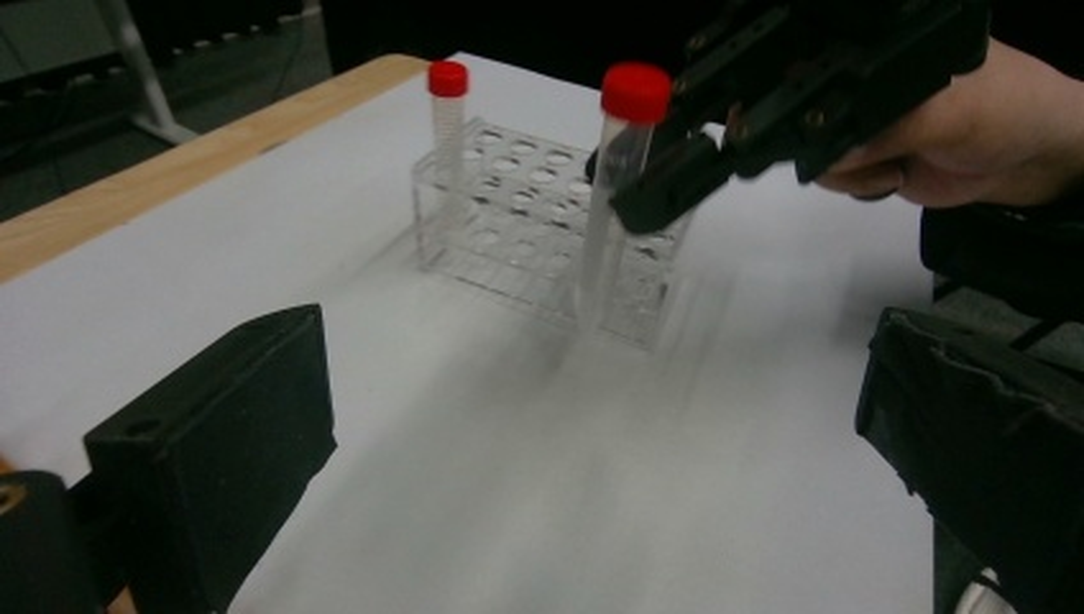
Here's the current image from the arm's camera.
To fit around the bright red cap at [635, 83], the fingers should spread 2.0 centimetres.
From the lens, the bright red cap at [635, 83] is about 16.6 centimetres away.
